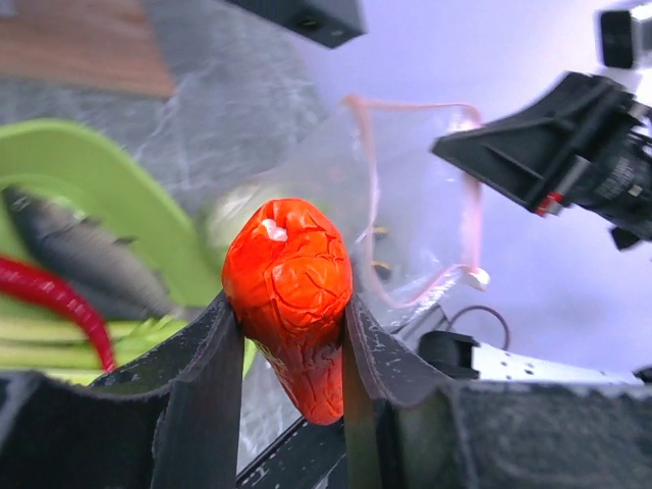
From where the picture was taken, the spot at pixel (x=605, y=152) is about 11.9 in away.
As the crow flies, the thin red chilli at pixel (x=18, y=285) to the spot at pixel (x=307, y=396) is 11.4 in.
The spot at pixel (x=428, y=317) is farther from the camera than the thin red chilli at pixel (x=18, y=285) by 19.6 in.
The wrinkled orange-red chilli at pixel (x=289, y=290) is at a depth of 4.4 in.
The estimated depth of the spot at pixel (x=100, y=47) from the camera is 20.1 in.
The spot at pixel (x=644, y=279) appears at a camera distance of 26.3 in.
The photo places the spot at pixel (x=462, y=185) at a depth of 13.8 in.
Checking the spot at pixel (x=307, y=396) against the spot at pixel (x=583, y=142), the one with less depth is the spot at pixel (x=307, y=396).
